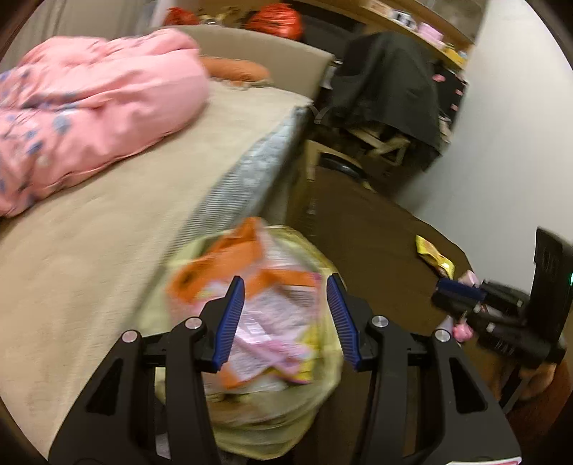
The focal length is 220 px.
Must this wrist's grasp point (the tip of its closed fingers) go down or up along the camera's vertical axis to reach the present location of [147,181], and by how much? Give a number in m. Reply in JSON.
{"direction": "up", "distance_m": 0.097}

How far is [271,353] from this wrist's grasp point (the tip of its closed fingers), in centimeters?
8.7

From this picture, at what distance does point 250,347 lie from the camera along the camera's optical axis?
17.1 centimetres

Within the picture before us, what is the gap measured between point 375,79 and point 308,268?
1.056 metres

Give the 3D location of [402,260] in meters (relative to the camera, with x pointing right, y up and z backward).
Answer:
(0.201, -0.055, -0.332)

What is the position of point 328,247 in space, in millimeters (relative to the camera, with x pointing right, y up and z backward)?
(64, -27, -305)

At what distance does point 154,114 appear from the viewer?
27.5 cm

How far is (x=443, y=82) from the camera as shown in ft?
3.079

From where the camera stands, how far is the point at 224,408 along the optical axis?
0.128 m

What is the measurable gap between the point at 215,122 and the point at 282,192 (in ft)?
2.584

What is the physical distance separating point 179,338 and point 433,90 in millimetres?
1263

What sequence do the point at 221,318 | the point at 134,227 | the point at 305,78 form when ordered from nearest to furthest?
1. the point at 221,318
2. the point at 134,227
3. the point at 305,78

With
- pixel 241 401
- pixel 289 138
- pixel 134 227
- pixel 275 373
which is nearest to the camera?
pixel 241 401

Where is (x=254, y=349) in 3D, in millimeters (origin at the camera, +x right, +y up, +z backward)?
(-26, -107, -171)

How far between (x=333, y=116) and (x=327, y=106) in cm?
17.2

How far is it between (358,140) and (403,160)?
29.6cm

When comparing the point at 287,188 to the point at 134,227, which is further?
the point at 287,188

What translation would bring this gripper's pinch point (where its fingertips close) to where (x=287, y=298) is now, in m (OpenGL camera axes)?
(0.003, -0.035, -0.081)

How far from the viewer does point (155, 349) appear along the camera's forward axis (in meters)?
0.061

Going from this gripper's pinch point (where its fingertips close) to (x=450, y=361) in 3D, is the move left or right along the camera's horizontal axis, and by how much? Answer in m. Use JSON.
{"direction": "right", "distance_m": 0.057}

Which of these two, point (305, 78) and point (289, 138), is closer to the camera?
point (289, 138)

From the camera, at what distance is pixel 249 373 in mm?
156

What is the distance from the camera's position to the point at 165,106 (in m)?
0.290

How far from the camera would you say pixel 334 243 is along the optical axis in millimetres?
303

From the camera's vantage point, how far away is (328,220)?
1.141 ft

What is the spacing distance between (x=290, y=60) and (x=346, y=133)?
56.5 cm
